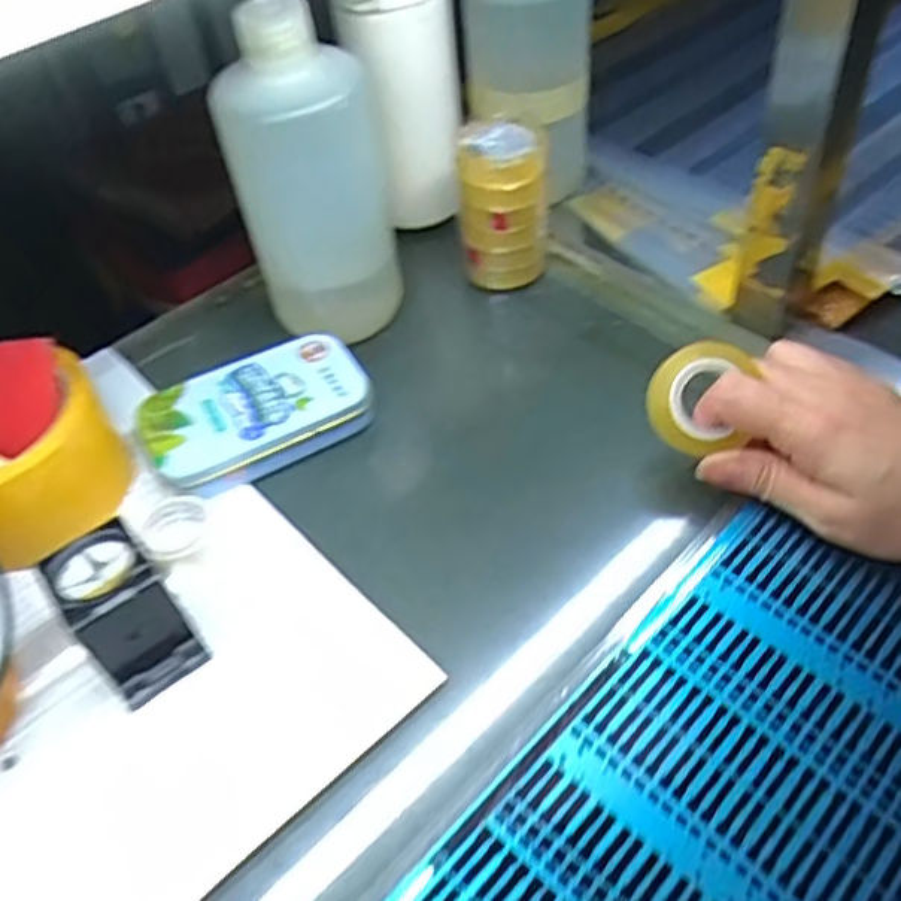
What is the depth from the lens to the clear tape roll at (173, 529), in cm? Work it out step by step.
Edge pixels: (173, 496), (173, 562)
Actual size across the line of sight ≈ 3.0 cm
Apparent size = 562 − 496 = 66 px
Focal length ≈ 840 px
Distance from the camera = focal length × actual size ÷ apparent size = 840 × 3.0 ÷ 66 = 38.2 cm
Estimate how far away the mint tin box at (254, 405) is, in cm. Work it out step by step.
Edge pixels: (145, 457), (364, 369)
Actual size across the line of sight ≈ 11.8 cm
Apparent size = √((364 − 145)² + (457 − 369)²) = 236 px
Distance from the camera = focal length × actual size ÷ apparent size = 840 × 11.8 ÷ 236 = 42.0 cm
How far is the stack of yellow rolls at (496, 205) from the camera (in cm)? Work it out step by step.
Edge pixels: (501, 119), (501, 291)
Actual size across the line of sight ≈ 9.6 cm
Apparent size = 291 − 119 = 172 px
Distance from the camera = focal length × actual size ÷ apparent size = 840 × 9.6 ÷ 172 = 46.9 cm
